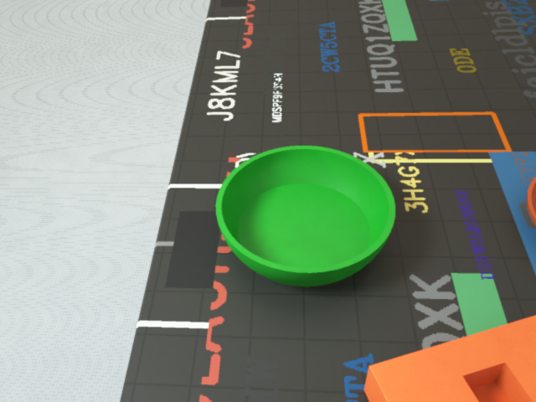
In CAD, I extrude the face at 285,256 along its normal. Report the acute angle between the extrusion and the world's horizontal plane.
90 deg.

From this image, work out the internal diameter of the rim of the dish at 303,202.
10.6 centimeters.

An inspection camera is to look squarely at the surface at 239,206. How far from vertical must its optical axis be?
60 deg.

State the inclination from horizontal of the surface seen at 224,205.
75 deg.

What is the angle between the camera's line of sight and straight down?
45 deg.

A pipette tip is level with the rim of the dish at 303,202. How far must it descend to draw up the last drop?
2.5 centimeters.

